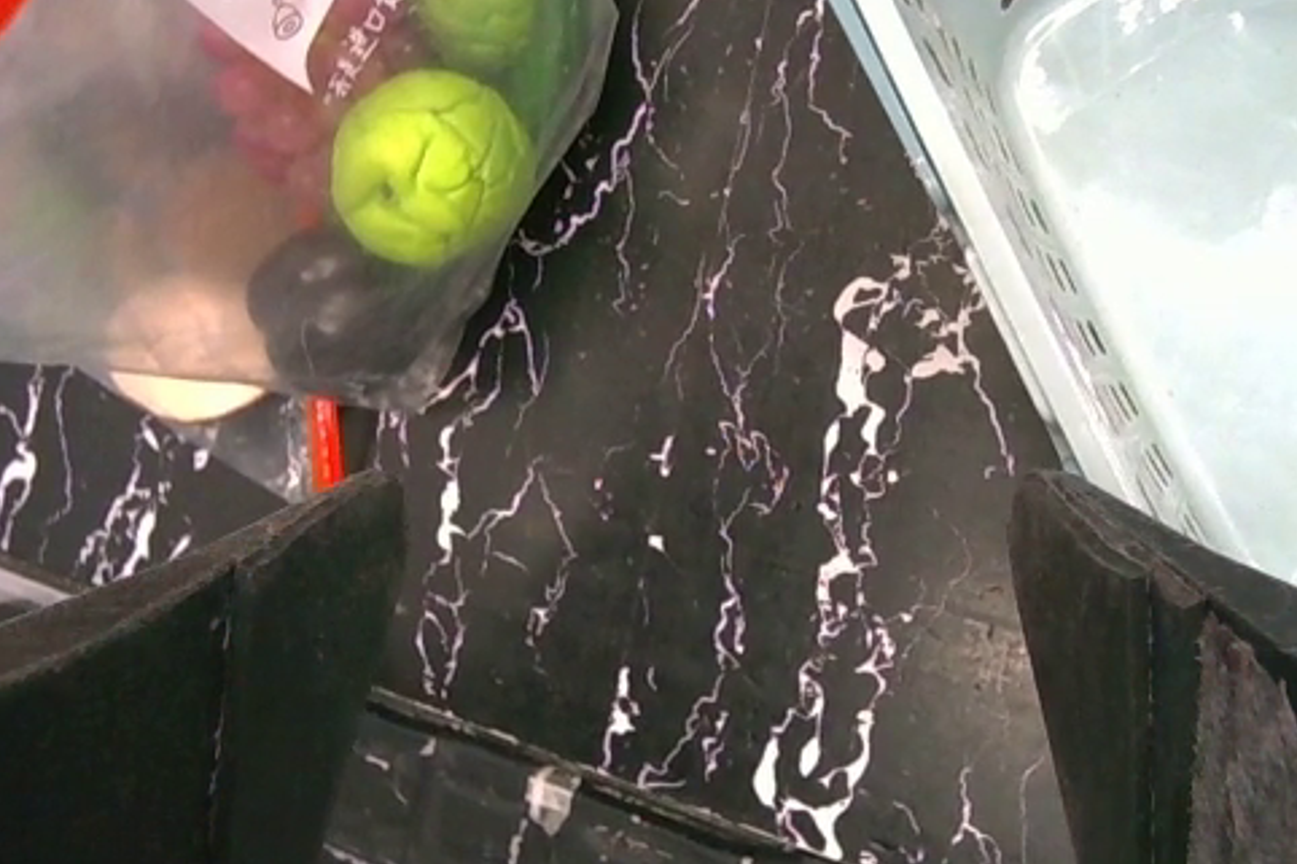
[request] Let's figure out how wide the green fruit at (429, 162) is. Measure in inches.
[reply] 3 inches.
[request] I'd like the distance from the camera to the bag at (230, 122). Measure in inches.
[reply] 12 inches.
